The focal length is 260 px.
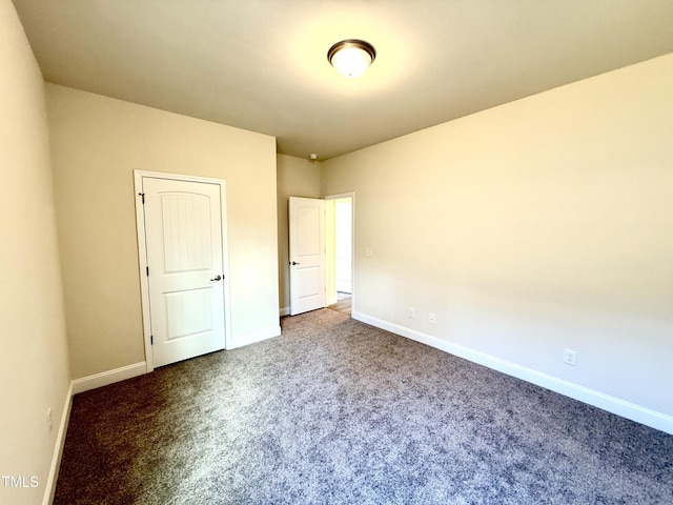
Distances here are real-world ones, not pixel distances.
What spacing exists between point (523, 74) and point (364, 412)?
10.00ft

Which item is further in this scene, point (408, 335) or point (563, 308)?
point (408, 335)

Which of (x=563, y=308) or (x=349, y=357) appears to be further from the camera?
(x=349, y=357)

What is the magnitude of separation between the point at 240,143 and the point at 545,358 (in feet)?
13.2

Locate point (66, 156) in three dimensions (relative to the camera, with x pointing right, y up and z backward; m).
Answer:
(-2.37, 0.84, -2.32)

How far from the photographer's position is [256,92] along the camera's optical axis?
2.40m

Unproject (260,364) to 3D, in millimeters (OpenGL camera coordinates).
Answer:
(-853, -1254, -2955)

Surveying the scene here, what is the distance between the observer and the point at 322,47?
182 cm

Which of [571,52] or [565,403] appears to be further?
[565,403]

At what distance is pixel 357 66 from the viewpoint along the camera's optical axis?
185cm

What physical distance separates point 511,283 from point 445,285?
0.71 meters

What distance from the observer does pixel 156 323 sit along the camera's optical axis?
9.30 feet

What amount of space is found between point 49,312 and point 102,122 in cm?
176

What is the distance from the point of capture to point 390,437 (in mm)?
1914

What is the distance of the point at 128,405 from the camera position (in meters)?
2.26

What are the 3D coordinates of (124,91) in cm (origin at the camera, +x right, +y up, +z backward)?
(-191, 145, -238)

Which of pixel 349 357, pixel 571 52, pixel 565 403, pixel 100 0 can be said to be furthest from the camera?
pixel 349 357

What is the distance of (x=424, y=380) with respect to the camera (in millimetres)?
2646

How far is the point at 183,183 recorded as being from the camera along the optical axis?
2.93 m

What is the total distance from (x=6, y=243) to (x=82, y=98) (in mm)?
1965

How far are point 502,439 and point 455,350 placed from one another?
129 centimetres

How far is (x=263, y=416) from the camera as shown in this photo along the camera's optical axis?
214cm

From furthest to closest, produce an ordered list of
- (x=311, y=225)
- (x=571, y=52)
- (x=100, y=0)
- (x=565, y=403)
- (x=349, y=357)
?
(x=311, y=225), (x=349, y=357), (x=565, y=403), (x=571, y=52), (x=100, y=0)
